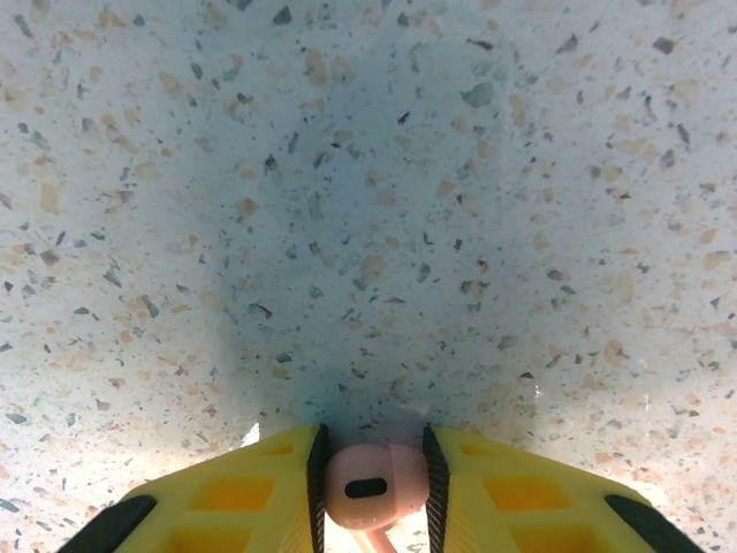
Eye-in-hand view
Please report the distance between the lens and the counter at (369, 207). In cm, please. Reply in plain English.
The counter at (369, 207) is at a depth of 7.7 cm.
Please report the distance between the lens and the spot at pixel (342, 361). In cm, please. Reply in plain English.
The spot at pixel (342, 361) is at a depth of 8.7 cm.
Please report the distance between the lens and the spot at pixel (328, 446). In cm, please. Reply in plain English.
The spot at pixel (328, 446) is at a depth of 8.9 cm.
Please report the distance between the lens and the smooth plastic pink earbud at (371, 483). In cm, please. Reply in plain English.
The smooth plastic pink earbud at (371, 483) is at a depth of 8.1 cm.
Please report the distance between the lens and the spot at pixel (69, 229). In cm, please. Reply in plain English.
The spot at pixel (69, 229) is at a depth of 8.3 cm.
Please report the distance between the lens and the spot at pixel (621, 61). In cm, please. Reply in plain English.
The spot at pixel (621, 61) is at a depth of 6.7 cm.
